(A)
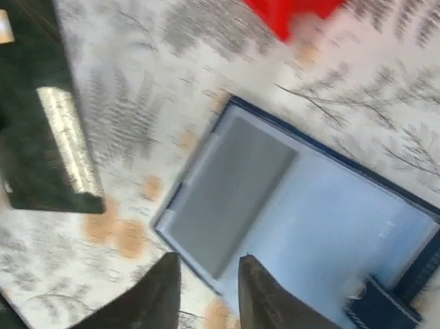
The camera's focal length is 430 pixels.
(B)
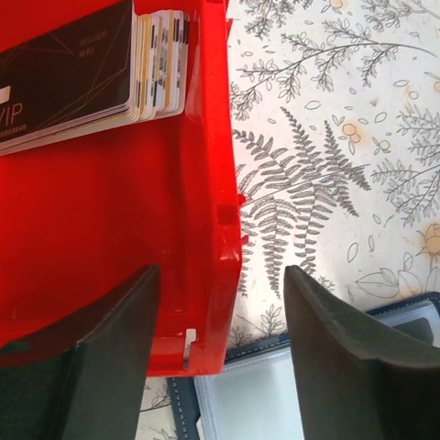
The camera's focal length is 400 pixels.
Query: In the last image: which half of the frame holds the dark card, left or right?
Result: left
